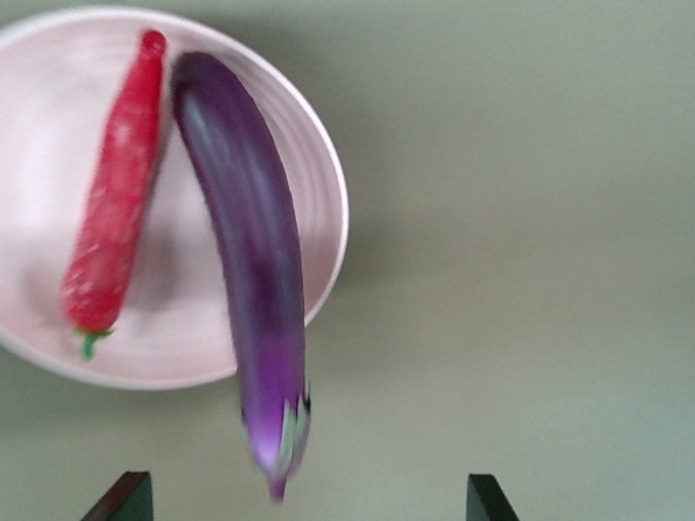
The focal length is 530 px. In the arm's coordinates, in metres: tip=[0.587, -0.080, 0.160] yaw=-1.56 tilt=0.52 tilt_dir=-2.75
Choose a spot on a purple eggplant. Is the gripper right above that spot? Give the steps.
Purple eggplant: pixel (226, 137)
Where the gripper would land: (277, 302)
Error right in the image ≈ -0.013 m
Error up in the image ≈ 0.073 m
Image right, in the arm's axes = (cos(yaw), sin(yaw)) = (cos(-1.56), sin(-1.56)) = (0.011, -1.000)
Image up, in the arm's axes = (-sin(yaw), cos(yaw)) = (1.000, 0.011)
Move = error right × image right + error up × image up = -0.013 × (0.011, -1.000) + 0.073 × (1.000, 0.011) = (0.073, 0.014) m
Target = tip + move = (0.587, -0.080) + (0.073, 0.014) = (0.660, -0.066) m
Distance to move = √(0.073² + 0.014²) = 0.074 m
Lined up (within 0.02 m)? 0.074 ≥ 0.02, so no
